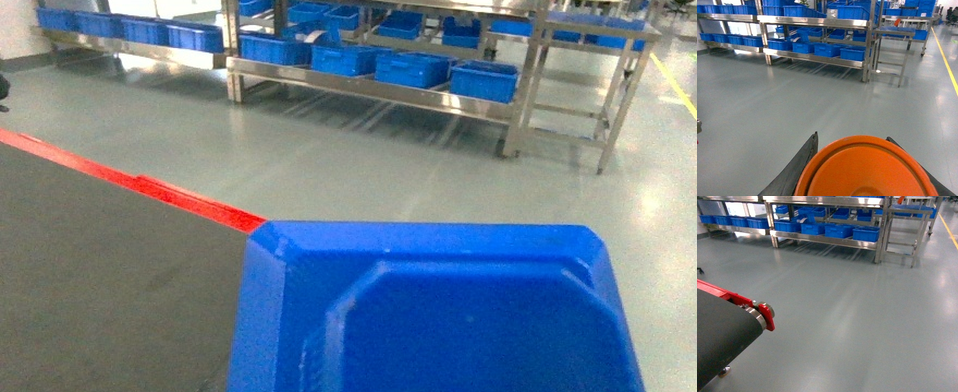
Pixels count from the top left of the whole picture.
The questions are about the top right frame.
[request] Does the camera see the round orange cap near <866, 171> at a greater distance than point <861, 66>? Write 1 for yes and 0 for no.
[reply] 0
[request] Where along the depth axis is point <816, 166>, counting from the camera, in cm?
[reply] It's 7.0 cm away.
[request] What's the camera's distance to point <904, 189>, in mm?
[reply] About 67 mm from the camera.
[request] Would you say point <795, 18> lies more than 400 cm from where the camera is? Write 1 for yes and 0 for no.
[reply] 0
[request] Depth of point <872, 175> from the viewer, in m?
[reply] Point <872, 175> sits about 0.066 m away.
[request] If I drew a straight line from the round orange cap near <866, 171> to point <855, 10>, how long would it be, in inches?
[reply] That's roughly 92.7 in.
